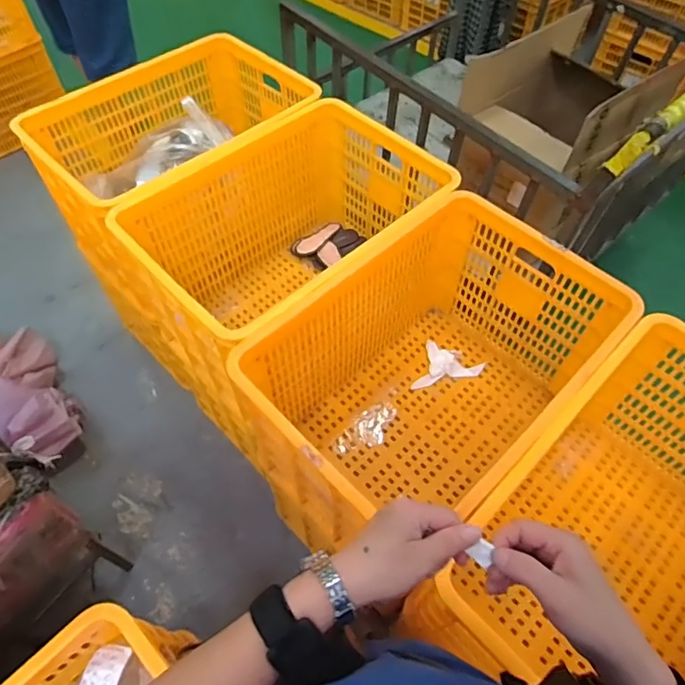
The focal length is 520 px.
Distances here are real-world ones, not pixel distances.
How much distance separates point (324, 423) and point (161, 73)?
3.265 feet

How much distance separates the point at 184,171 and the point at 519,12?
196.3 cm

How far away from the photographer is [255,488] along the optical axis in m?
1.515

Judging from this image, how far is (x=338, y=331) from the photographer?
101.8 cm

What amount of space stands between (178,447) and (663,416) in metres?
1.225

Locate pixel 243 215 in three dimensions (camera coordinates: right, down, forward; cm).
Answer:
(-24.3, -31.3, 127.2)

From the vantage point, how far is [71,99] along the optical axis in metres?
1.242

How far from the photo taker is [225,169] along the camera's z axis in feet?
3.754

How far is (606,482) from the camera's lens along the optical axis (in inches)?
42.70

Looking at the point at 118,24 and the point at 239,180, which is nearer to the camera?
the point at 239,180

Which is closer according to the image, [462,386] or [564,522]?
[564,522]

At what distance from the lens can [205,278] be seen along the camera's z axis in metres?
1.272

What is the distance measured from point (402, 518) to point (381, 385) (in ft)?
2.675

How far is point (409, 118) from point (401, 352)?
113.6 centimetres

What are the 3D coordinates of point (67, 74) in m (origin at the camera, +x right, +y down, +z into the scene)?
(-1.196, -1.167, 2.247)

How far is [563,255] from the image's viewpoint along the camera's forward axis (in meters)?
0.938

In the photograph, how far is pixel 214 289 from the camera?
130.6cm

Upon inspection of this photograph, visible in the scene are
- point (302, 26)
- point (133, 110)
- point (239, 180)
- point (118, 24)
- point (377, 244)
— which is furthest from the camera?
point (118, 24)

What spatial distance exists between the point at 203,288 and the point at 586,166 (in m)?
1.022

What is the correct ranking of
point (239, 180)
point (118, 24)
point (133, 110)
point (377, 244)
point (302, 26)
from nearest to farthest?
point (377, 244) < point (239, 180) < point (133, 110) < point (302, 26) < point (118, 24)

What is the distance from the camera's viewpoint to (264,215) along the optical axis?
1.320 meters

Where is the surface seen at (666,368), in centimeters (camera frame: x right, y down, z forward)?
(58.1, 4.7, 92.6)

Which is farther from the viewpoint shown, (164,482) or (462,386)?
(164,482)
